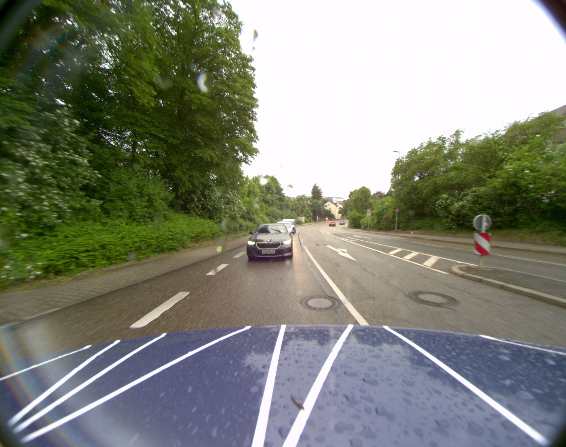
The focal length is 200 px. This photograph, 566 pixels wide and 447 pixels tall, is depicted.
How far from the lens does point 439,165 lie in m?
18.6

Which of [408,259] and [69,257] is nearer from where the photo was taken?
[69,257]

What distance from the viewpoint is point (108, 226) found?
7.17m

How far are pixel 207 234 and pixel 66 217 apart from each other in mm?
6980

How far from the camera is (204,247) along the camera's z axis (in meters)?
11.5

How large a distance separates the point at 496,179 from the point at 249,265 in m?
17.7

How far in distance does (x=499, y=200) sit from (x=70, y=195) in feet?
72.0

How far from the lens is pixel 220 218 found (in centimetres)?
1496

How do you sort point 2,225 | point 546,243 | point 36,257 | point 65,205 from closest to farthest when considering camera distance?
1. point 2,225
2. point 36,257
3. point 65,205
4. point 546,243

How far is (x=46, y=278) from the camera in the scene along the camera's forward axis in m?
5.03

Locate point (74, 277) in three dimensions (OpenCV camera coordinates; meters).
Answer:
(-5.86, 1.45, 5.55)

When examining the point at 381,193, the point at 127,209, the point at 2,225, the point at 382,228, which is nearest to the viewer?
the point at 2,225

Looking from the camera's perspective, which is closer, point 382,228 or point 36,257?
point 36,257

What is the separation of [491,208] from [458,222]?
5855 mm

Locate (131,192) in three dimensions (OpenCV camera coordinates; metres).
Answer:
(-5.96, -1.30, 7.76)

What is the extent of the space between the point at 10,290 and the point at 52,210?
2.37 metres

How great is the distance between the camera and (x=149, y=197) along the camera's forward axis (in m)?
8.74

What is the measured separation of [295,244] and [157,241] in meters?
9.02

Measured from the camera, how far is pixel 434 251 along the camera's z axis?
425 inches

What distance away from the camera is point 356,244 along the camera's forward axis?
46.2ft

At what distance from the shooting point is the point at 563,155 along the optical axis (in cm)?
1116

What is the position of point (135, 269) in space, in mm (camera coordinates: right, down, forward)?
(-5241, 1518, 6984)

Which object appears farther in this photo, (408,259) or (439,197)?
(439,197)
